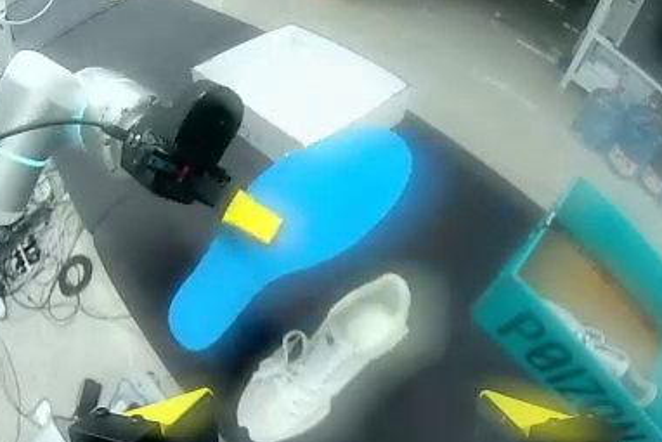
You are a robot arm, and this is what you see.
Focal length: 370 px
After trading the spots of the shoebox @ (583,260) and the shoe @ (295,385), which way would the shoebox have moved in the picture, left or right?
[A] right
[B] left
[B] left
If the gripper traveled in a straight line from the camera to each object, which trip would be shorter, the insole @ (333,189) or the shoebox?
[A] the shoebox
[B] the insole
[B] the insole
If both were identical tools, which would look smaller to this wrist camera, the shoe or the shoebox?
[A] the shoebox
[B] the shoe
[A] the shoebox
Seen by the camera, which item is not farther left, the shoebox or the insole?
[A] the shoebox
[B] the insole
[A] the shoebox
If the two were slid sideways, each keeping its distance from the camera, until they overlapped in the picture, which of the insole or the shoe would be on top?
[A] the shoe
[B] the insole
[B] the insole
